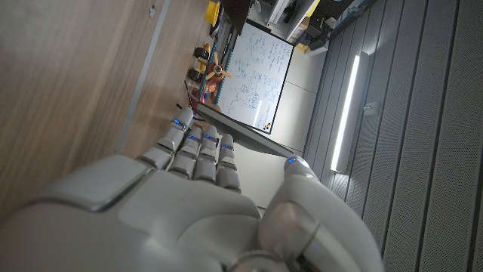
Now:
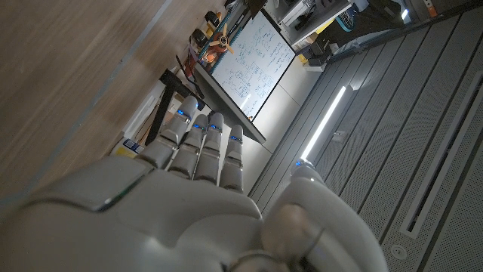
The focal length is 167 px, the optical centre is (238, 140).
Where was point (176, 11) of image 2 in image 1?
[159, 68]
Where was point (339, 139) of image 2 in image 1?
[372, 112]
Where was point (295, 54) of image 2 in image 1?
[293, 46]
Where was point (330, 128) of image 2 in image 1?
[357, 105]
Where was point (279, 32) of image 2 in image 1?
[270, 32]
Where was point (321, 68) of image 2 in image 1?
[325, 47]
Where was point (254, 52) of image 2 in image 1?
[252, 62]
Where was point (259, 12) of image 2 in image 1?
[245, 23]
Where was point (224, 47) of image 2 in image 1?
[220, 74]
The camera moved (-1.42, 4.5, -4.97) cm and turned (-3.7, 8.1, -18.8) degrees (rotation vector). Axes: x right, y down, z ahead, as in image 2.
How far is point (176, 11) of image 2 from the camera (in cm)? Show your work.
In image 1: (159, 68)
Lens distortion: small, but non-square pixels can throw off triangulation
Estimated depth ≈ 32.8 cm
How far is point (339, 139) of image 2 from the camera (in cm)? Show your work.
In image 1: (372, 112)
Lens distortion: small
Without the rotation = (372, 112) rotated by (3.7, -8.1, 18.8) degrees = (341, 141)
Disparity in x = 341 - 339 = 2 px, too small to triangulate
Estimated depth ≈ 188.7 cm
